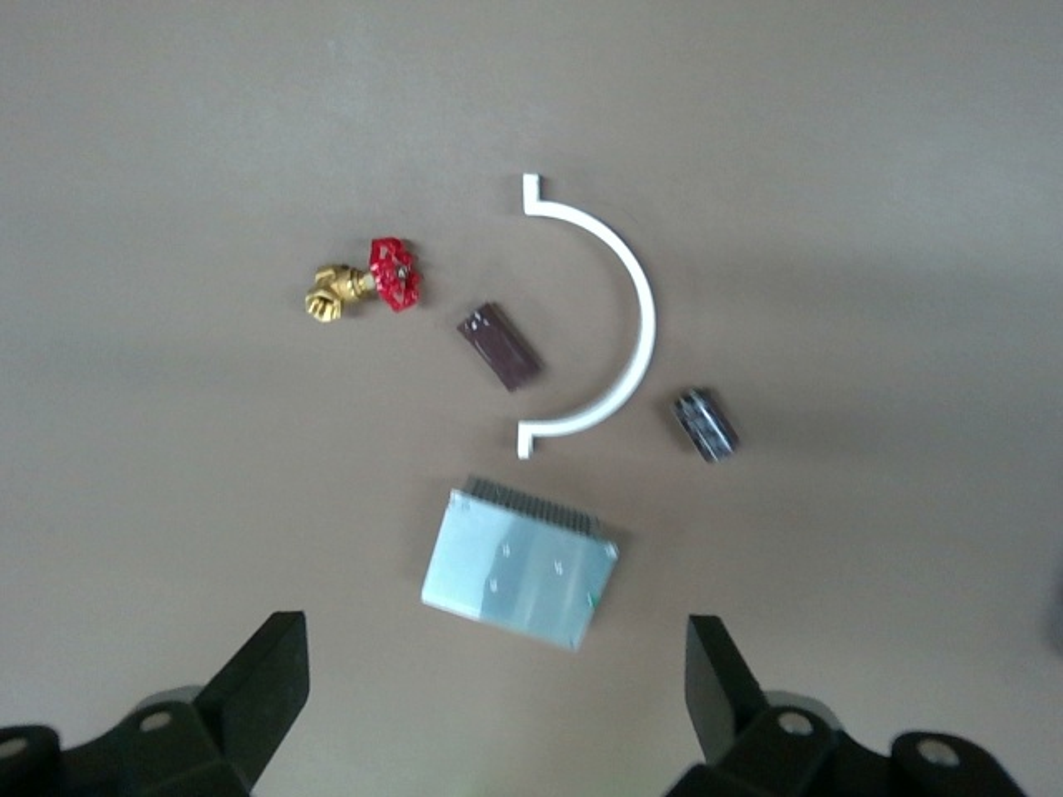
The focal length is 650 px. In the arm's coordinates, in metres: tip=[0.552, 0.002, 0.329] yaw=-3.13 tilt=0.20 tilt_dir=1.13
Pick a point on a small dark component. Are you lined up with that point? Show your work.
Small dark component: pixel (489, 331)
Spot straight below the gripper: (560, 373)
Error right in the picture ≈ -0.049 m
Error up in the picture ≈ 0.035 m
Picture right, in the arm's axes = (cos(yaw), sin(yaw)) = (cos(-3.13), sin(-3.13)) = (-1.000, -0.012)
Picture up, in the arm's axes = (-sin(yaw), cos(yaw)) = (0.012, -1.000)
Move = error right × picture right + error up × picture up = -0.049 × (-1.000, -0.012) + 0.035 × (0.012, -1.000) = (0.049, -0.034) m
New position = tip + move = (0.552, 0.002) + (0.049, -0.034) = (0.601, -0.032) m
Distance to move = √(0.049² + (-0.034)²) = 0.060 m
Lined up (within 0.02 m)? 0.060 ≥ 0.02, so no
